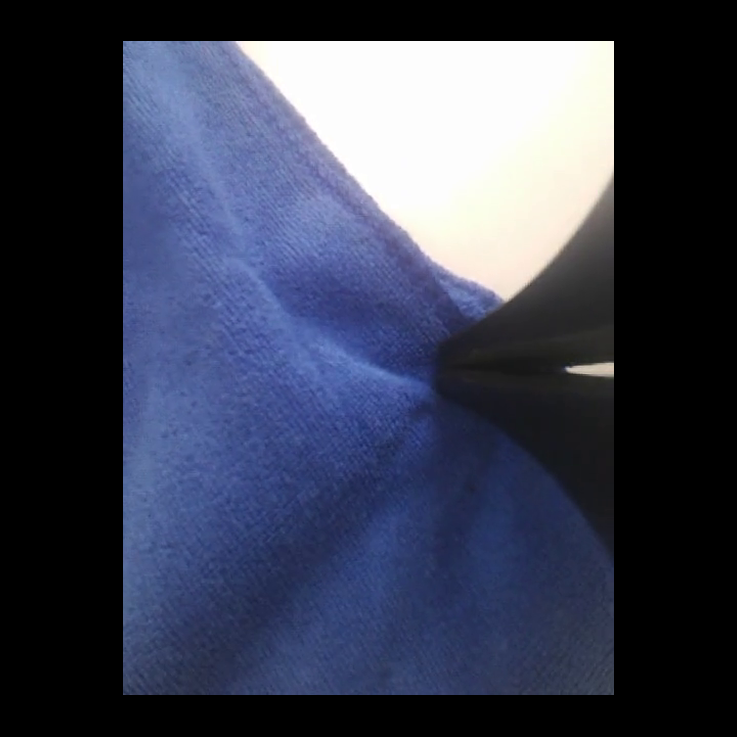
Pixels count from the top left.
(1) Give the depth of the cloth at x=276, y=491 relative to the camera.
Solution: 4.0 in
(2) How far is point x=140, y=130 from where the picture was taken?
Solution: 4.0 in
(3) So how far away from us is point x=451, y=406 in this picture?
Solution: 4.5 in
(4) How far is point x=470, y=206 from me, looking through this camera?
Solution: 5.2 in
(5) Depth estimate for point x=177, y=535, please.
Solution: 3.9 in
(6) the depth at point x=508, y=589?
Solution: 4.5 in
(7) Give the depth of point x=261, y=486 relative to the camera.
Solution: 4.0 in
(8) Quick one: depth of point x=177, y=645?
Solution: 3.8 in
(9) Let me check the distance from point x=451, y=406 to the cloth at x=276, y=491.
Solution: 1.7 in
